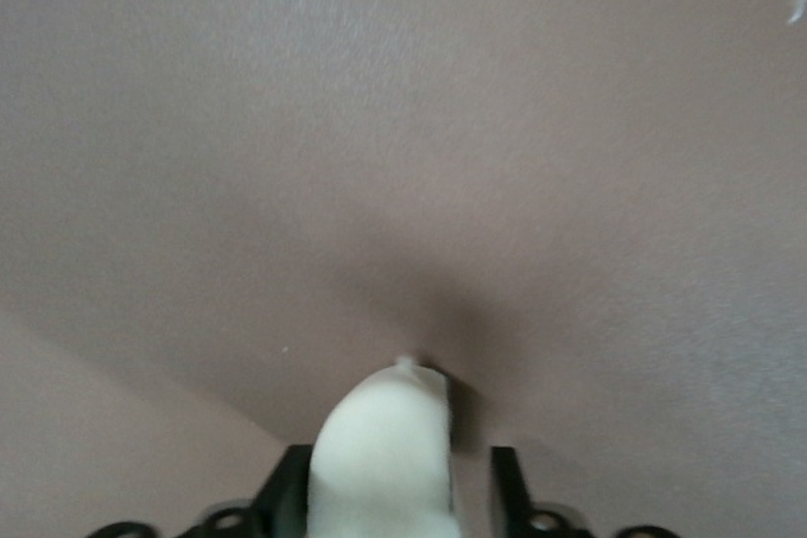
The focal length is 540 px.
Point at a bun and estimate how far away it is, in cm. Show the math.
Position in the image: (389, 501)
Opposite edges: (309, 500), (450, 484)
Size in pixels = √((450 - 309)² + (500 - 484)²) = 142 px
Real size ≈ 3.6 cm
Depth = focal length · real size / size in pixels = 540 · 3.6 / 142 = 13.7 cm
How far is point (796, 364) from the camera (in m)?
0.161
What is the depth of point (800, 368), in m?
0.161
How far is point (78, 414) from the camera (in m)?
0.186
